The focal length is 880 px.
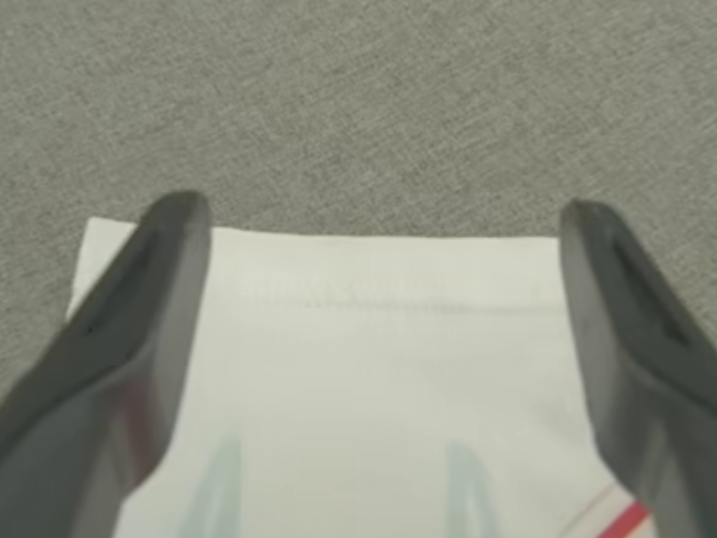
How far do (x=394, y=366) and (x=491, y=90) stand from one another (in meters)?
0.084

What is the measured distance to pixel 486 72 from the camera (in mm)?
235

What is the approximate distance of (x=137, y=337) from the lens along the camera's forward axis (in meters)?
0.084

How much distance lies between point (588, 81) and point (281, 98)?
8.3 cm

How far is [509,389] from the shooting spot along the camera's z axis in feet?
0.624

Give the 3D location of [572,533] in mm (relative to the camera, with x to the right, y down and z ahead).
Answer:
(43, 53, 183)

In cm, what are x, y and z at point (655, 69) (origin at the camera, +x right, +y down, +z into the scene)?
(8.2, -5.5, 23.8)

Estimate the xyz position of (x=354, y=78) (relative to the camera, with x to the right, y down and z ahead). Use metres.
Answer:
(-0.001, -0.051, 0.233)

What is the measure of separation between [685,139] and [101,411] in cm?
19.0

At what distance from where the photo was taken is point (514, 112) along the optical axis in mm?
228

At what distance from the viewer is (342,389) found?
189 mm

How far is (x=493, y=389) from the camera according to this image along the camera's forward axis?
190 millimetres

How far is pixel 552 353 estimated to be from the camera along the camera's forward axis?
0.193 meters

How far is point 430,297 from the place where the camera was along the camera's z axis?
199 millimetres

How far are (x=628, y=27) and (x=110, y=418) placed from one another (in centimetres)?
20.9

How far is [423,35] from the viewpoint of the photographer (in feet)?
0.789

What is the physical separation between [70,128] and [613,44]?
0.149m
